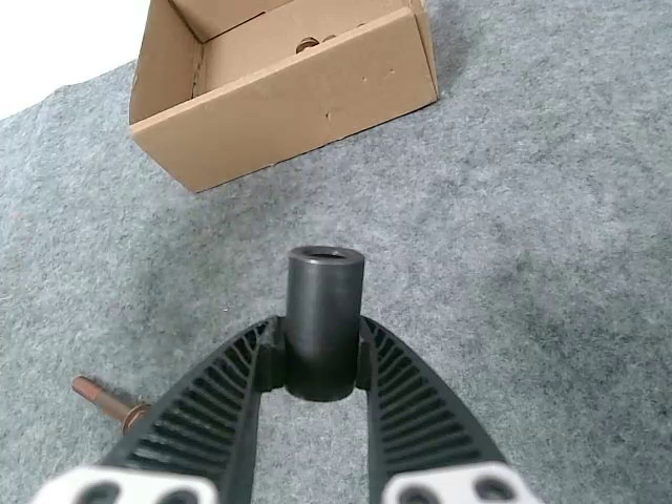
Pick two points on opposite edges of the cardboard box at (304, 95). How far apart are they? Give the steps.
Actual size ≈ 20.3 cm
Opposite edges: (131, 95), (436, 95)
Apparent size = 436 − 131 = 305 px
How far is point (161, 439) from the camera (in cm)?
8.3
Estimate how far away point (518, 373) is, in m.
0.211
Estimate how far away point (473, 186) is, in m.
0.265
